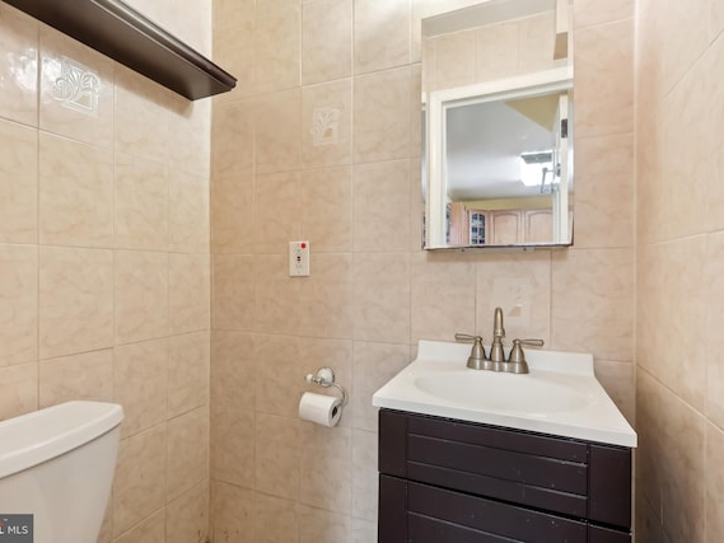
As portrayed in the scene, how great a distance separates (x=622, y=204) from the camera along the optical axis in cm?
107

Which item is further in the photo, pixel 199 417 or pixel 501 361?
pixel 199 417

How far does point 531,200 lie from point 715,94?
1.54ft

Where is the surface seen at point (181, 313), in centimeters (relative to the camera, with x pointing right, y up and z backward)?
(-67, -16, -140)

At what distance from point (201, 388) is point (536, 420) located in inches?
48.7

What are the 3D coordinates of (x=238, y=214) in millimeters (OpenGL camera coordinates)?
(-489, 227, -1498)

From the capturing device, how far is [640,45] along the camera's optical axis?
103 centimetres

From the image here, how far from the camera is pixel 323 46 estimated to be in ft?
4.51

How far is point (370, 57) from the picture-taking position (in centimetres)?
131

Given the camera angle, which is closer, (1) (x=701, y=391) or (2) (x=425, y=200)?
(1) (x=701, y=391)

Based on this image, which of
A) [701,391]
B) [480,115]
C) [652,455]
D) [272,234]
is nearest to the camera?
[701,391]

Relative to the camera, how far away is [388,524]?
34.3 inches

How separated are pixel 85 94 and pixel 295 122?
0.65 metres

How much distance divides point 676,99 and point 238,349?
4.90ft

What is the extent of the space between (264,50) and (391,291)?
106 centimetres

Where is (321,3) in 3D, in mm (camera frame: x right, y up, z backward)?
(-149, 970, -1377)

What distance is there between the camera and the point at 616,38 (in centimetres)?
107

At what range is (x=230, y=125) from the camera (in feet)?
4.98

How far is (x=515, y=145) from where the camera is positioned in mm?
1144

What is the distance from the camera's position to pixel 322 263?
4.50ft

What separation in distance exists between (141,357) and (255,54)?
1201mm

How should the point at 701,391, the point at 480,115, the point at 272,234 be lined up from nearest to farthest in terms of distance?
the point at 701,391
the point at 480,115
the point at 272,234
